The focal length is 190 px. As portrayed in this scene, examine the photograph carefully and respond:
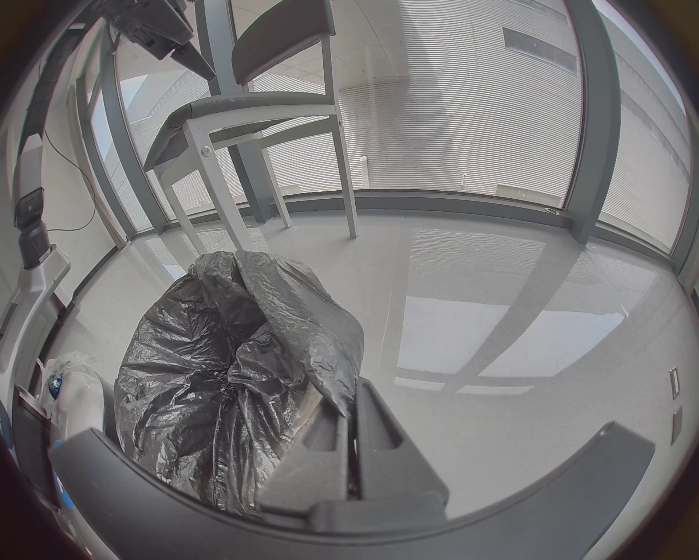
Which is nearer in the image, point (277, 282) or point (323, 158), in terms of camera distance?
point (277, 282)

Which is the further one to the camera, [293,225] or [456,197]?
[293,225]

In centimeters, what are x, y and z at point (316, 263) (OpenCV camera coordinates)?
(-10.3, -5.0, 57.7)

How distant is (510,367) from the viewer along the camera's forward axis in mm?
262

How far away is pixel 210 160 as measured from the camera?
0.654ft

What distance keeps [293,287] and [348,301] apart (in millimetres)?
348

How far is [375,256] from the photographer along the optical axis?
558 millimetres

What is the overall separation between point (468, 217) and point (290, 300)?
77.8 cm

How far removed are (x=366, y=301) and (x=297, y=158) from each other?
0.756m

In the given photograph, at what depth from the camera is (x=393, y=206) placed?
0.727m

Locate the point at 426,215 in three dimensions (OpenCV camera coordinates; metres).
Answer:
(0.305, -0.253, 0.690)

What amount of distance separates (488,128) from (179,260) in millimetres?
1524

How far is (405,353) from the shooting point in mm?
335

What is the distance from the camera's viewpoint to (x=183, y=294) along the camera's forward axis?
18.0 cm

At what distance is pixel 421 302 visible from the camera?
1.353 ft

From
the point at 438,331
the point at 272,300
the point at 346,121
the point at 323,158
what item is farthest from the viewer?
the point at 323,158

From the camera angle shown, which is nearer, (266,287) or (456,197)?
(266,287)

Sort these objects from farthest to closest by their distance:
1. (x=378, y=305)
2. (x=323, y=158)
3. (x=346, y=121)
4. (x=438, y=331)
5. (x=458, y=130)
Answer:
(x=323, y=158), (x=346, y=121), (x=458, y=130), (x=378, y=305), (x=438, y=331)

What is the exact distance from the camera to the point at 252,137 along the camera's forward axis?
19.63 inches

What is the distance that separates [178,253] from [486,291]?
1.401 meters

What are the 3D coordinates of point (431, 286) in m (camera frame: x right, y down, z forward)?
(0.203, 0.016, 0.441)

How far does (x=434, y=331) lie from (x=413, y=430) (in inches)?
7.56

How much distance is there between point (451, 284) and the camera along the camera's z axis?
43.2 centimetres
